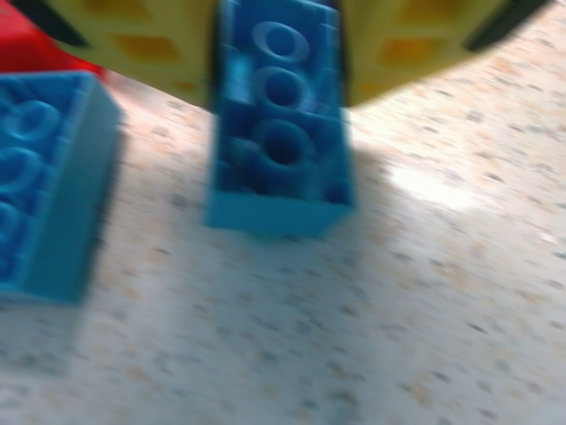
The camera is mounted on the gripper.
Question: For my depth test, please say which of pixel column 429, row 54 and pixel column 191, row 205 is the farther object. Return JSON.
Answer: {"result": "pixel column 191, row 205"}

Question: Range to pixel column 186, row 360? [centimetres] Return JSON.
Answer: {"result_cm": 8.8}

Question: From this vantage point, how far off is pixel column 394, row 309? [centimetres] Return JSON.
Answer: {"result_cm": 8.8}

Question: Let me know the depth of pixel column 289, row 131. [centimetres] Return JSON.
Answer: {"result_cm": 8.4}

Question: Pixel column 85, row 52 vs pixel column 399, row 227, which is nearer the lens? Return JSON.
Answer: {"result": "pixel column 85, row 52"}

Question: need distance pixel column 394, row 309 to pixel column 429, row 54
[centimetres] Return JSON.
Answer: {"result_cm": 5.9}

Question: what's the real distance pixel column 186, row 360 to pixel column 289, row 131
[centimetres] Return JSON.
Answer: {"result_cm": 6.3}

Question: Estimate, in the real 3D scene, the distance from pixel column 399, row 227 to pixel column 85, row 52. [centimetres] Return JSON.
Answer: {"result_cm": 8.4}

